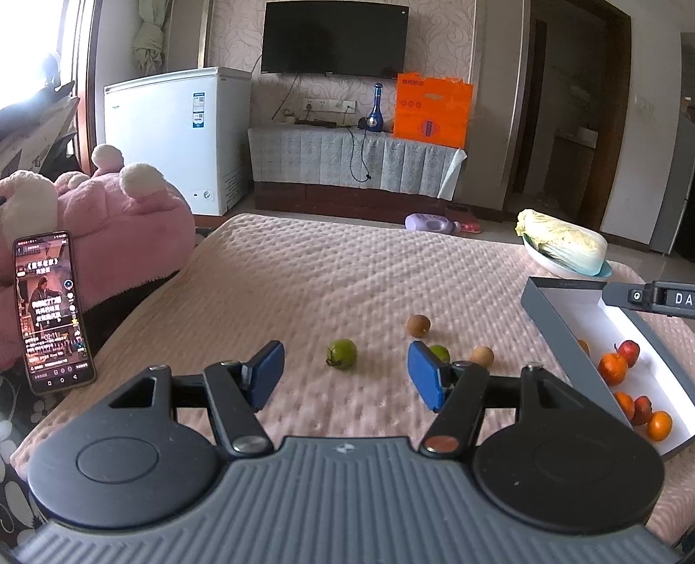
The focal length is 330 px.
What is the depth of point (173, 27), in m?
1.617
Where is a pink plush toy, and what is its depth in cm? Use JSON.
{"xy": [126, 217], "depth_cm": 31.0}
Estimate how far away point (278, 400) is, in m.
0.250
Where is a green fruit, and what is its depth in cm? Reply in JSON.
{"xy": [342, 353], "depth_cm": 28.2}
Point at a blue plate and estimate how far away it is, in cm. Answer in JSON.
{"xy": [547, 264], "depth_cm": 48.0}
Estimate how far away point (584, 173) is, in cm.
234.4
